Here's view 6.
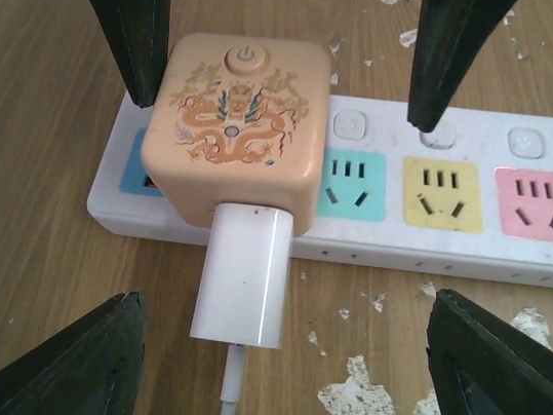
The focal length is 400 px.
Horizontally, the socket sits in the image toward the right.
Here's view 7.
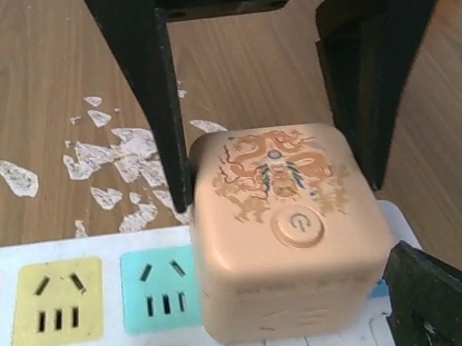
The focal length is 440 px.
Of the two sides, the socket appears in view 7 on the left.
